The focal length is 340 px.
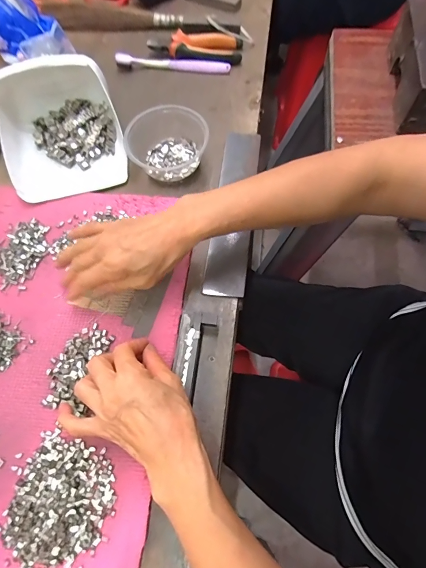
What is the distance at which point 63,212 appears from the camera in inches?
17.25

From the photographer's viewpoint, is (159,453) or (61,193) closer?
(159,453)

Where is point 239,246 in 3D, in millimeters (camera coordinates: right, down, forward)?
(33, -46, 414)

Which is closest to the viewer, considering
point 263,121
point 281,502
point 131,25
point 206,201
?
point 206,201

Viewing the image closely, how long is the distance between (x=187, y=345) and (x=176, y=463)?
0.370 ft

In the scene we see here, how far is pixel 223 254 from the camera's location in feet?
1.351

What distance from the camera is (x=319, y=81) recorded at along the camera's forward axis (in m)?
0.718

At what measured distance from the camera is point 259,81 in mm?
521

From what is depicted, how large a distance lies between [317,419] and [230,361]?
0.936ft

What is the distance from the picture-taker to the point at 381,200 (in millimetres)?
337

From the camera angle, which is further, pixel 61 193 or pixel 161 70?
pixel 161 70

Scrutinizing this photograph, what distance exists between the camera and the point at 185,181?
0.458 metres

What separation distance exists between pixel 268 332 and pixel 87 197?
336mm

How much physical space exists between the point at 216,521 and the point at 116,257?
9.17 inches

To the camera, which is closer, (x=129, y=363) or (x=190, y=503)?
(x=190, y=503)

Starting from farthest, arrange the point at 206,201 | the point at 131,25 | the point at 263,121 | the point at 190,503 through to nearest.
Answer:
1. the point at 263,121
2. the point at 131,25
3. the point at 206,201
4. the point at 190,503

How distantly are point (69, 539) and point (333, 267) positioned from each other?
1069 mm

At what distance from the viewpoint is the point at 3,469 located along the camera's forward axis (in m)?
0.328

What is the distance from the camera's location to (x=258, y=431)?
0.558 metres

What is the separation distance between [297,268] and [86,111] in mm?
521

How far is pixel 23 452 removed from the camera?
33.2 cm

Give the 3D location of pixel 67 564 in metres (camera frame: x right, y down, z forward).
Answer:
(-0.127, 0.246, 0.293)

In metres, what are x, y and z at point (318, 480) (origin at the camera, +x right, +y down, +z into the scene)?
(0.162, 0.301, 0.514)
